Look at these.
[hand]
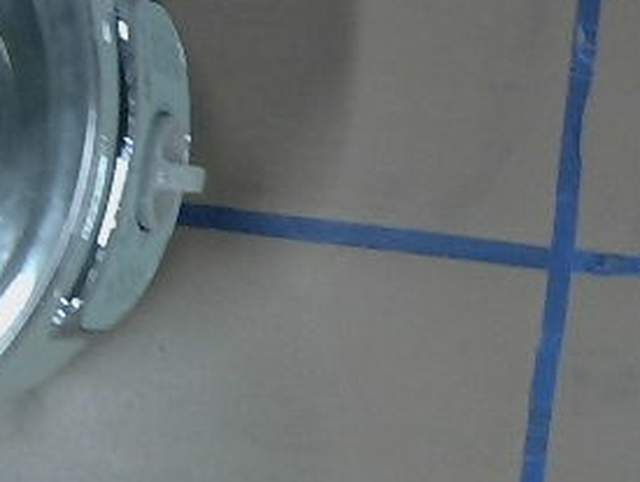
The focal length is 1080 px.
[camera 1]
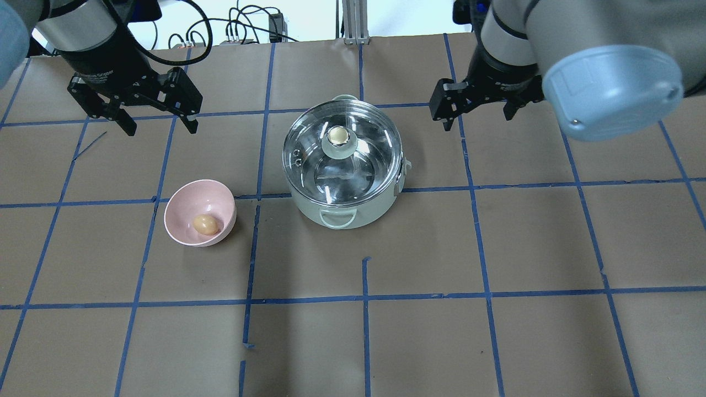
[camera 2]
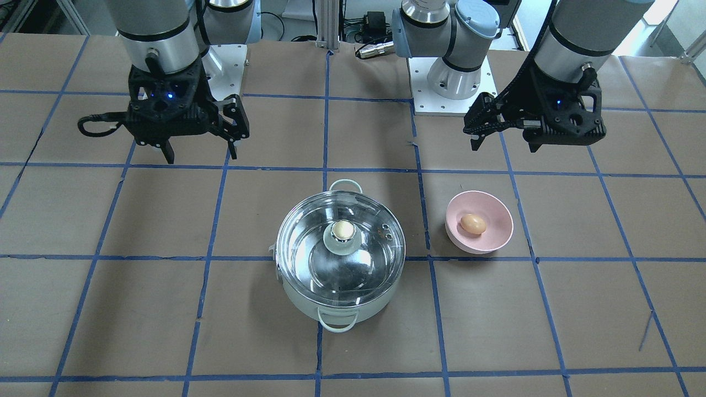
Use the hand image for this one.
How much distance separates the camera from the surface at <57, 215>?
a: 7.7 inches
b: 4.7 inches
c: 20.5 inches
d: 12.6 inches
d

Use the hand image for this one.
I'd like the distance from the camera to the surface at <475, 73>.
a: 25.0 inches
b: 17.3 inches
b

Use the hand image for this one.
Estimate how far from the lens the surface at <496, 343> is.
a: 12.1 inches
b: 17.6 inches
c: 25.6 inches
b

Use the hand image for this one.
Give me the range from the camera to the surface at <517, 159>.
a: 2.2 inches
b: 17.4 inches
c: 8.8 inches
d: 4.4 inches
b

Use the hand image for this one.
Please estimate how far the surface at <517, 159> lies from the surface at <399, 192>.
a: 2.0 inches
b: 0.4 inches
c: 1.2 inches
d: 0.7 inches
a

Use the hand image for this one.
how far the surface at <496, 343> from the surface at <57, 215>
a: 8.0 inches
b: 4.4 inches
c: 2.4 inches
a

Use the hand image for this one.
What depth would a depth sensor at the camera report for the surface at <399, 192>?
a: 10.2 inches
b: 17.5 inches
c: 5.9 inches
b

